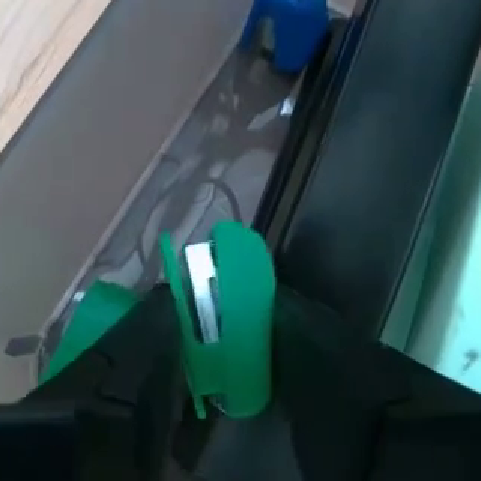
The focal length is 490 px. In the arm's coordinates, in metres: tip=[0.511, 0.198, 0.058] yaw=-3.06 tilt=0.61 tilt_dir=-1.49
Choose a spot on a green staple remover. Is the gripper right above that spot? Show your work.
Green staple remover: at (224, 314)
Going straight down, the gripper lands at: (218, 300)
Offset right in the picture ~ 0.000 m
Offset up in the picture ~ -0.004 m
Picture right, in the arm's axes = (cos(yaw), sin(yaw)) = (cos(-3.06), sin(-3.06)) = (-0.997, -0.082)
Picture up, in the arm's axes = (-sin(yaw), cos(yaw)) = (0.082, -0.997)
Move = offset right * picture right + offset up * picture up = 0.000 * (-0.997, -0.082) + (-0.004) * (0.082, -0.997) = (0.000, 0.004) m
New position = tip + move = (0.511, 0.198) + (0.000, 0.004) = (0.511, 0.202) m
Distance to move = sqrt(0.000**2 + 0.004**2) = 0.004 m
Lined up (within 0.02 m)? 0.004 < 0.02, so yes
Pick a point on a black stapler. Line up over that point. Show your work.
Black stapler: at (388, 119)
Going straight down, the gripper lands at: (218, 300)
Offset right in the picture ~ 0.043 m
Offset up in the picture ~ 0.044 m
Picture right, in the arm's axes = (cos(yaw), sin(yaw)) = (cos(-3.06), sin(-3.06)) = (-0.997, -0.082)
Picture up, in the arm's axes = (-sin(yaw), cos(yaw)) = (0.082, -0.997)
Move = offset right * picture right + offset up * picture up = 0.043 * (-0.997, -0.082) + 0.044 * (0.082, -0.997) = (-0.039, -0.047) m
New position = tip + move = (0.511, 0.198) + (-0.039, -0.047) = (0.472, 0.151) m
Distance to move = sqrt((-0.039)**2 + (-0.047)**2) = 0.061 m
Lined up to begin with (within 0.02 m)? 0.061 >= 0.02, so no
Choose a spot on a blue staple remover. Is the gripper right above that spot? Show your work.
Blue staple remover: at (292, 8)
Going straight down, the gripper lands at: (218, 300)
Offset right in the picture ~ 0.025 m
Offset up in the picture ~ 0.085 m
Picture right, in the arm's axes = (cos(yaw), sin(yaw)) = (cos(-3.06), sin(-3.06)) = (-0.997, -0.082)
Picture up, in the arm's axes = (-sin(yaw), cos(yaw)) = (0.082, -0.997)
Move = offset right * picture right + offset up * picture up = 0.025 * (-0.997, -0.082) + 0.085 * (0.082, -0.997) = (-0.018, -0.087) m
New position = tip + move = (0.511, 0.198) + (-0.018, -0.087) = (0.493, 0.111) m
Distance to move = sqrt((-0.018)**2 + (-0.087)**2) = 0.089 m
Lined up (within 0.02 m)? 0.089 >= 0.02, so no
